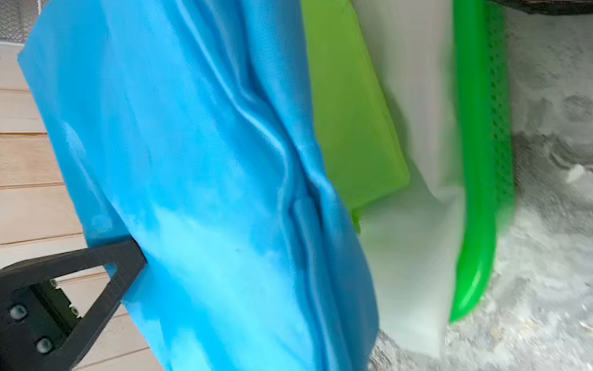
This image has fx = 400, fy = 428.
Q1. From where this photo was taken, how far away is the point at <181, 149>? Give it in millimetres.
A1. Roughly 121 mm from the viewpoint.

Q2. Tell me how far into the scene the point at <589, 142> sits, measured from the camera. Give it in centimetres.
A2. That's 22 cm.

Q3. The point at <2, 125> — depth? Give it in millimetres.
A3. Roughly 510 mm.

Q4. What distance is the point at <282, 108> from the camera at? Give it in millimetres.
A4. About 77 mm.

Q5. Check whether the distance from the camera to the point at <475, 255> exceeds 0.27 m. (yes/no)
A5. No

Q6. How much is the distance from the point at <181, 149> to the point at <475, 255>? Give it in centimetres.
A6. They're about 15 cm apart.

